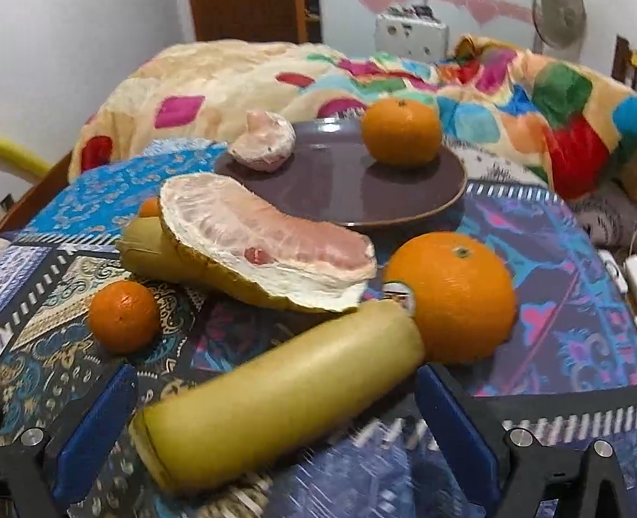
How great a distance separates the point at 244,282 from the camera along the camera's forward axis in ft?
0.411

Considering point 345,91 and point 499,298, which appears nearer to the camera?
point 499,298

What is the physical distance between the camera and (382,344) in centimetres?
11.4

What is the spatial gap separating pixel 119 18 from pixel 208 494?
7.333ft

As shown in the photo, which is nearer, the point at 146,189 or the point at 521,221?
the point at 521,221

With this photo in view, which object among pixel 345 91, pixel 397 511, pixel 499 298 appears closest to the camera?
pixel 397 511

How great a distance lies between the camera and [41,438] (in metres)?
0.051

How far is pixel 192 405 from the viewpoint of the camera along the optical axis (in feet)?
0.301

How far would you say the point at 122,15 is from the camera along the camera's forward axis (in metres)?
1.373

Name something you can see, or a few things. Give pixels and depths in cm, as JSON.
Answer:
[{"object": "pomelo wedge", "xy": [268, 253], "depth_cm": 13.2}, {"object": "brown plate", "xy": [339, 190], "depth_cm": 24.8}, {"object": "small orange", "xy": [124, 316], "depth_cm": 13.4}, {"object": "pomelo segment", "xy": [263, 147], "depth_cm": 25.7}, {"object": "large orange", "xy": [452, 297], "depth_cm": 11.7}]

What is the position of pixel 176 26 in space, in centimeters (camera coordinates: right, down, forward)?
(-103.0, -185.5, 203.1)

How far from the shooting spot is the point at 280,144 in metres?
0.265

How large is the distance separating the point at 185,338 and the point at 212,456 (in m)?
0.080

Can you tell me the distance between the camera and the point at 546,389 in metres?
0.128

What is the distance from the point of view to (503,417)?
120 mm

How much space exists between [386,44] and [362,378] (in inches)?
69.18

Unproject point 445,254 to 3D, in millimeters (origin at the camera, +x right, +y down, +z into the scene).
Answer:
(51, -2, 129)

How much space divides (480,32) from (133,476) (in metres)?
2.312
